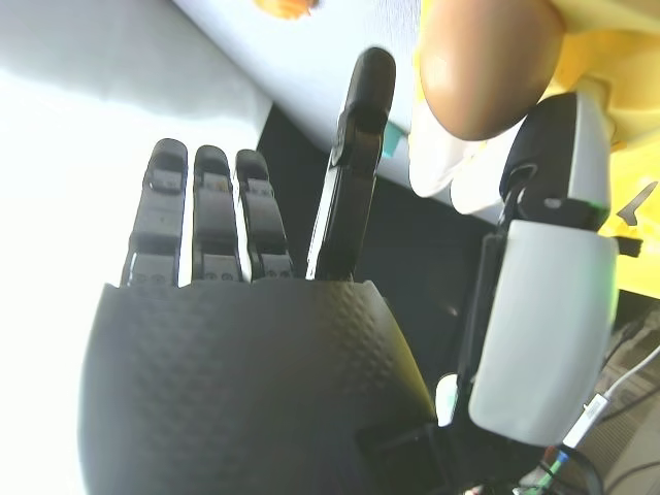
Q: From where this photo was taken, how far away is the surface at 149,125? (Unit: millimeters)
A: 326 millimeters.
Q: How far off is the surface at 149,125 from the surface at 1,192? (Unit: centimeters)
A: 14.0 centimeters.
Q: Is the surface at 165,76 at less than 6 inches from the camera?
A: No.
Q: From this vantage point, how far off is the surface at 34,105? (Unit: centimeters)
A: 23.2 centimeters.
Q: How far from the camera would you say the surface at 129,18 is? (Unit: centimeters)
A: 25.7 centimeters.
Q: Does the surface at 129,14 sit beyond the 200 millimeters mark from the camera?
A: Yes.
